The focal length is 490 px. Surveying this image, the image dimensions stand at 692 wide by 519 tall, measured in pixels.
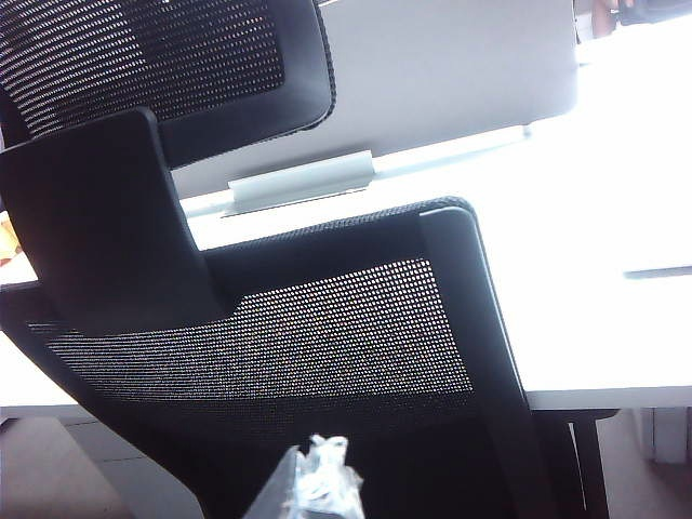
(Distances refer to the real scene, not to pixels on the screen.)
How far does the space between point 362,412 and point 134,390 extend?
0.237 m

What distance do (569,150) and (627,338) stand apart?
20.41 inches

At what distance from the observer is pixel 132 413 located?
1.770 feet

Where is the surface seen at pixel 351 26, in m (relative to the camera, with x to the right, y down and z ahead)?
(-0.001, -0.451, 0.962)

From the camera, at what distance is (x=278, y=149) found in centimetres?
113.4

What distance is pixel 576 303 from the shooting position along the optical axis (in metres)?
0.528

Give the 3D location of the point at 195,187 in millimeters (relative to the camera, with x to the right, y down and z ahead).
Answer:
(-401, -180, 1258)

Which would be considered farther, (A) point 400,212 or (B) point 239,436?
(B) point 239,436

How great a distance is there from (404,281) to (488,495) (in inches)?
11.02

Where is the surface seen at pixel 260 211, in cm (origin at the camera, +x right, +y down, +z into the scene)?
(-20.5, -10.4, 109.5)

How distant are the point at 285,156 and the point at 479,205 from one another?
0.516 m

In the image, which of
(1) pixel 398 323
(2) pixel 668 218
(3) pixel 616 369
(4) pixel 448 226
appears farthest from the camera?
(2) pixel 668 218

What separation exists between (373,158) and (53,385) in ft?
2.401

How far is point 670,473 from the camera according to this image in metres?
1.126

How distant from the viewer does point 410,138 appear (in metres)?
1.054

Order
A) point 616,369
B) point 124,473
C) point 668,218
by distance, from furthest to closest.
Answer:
point 124,473 → point 668,218 → point 616,369

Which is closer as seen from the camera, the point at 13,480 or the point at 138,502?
the point at 138,502

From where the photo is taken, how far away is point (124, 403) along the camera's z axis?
0.526 m

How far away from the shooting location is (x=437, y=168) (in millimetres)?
1005

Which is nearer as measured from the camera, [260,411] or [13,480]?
[260,411]

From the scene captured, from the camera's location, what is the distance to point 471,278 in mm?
325

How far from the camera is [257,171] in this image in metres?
1.179

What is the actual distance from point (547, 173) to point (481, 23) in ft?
1.040
